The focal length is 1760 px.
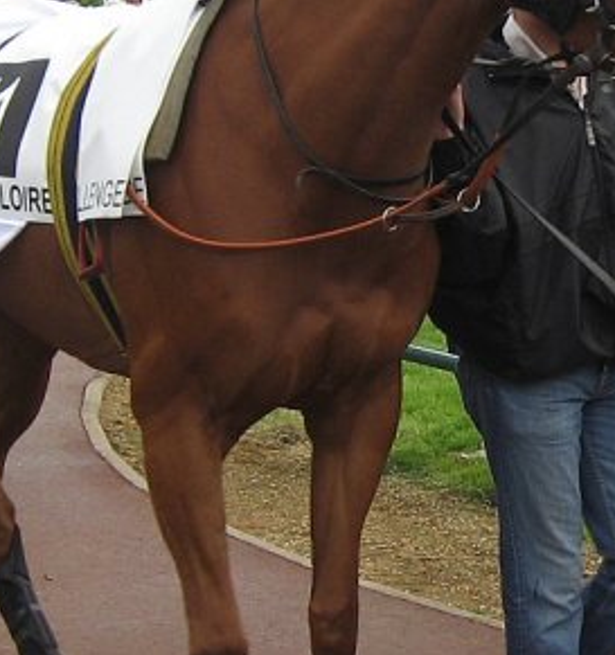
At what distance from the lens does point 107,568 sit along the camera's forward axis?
20.5 ft

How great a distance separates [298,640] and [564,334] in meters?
2.05

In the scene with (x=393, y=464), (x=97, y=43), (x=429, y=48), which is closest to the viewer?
(x=429, y=48)

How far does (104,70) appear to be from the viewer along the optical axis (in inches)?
156

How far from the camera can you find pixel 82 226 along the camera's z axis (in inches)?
155

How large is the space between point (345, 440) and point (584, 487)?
55cm

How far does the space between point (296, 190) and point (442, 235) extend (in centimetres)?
39

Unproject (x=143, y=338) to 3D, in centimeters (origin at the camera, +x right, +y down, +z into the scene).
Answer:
(-35, 2, 375)

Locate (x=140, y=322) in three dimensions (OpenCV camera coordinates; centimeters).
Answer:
(-36, -1, 376)

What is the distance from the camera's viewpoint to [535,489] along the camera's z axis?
3802 mm

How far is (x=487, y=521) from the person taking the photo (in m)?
6.86

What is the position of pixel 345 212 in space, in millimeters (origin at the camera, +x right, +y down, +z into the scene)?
(76, -229, 3522)

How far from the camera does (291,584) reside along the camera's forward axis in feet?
19.7

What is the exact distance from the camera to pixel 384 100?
3467 mm

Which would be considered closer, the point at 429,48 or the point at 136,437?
the point at 429,48

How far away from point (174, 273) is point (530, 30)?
2.91 ft

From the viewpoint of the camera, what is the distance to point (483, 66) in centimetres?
379

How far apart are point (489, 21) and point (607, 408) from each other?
3.15 feet

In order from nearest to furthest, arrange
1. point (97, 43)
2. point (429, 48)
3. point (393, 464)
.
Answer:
point (429, 48) → point (97, 43) → point (393, 464)

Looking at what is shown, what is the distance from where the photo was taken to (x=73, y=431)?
28.0 feet

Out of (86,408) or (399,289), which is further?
(86,408)

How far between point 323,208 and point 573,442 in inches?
30.6

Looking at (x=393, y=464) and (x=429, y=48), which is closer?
(x=429, y=48)
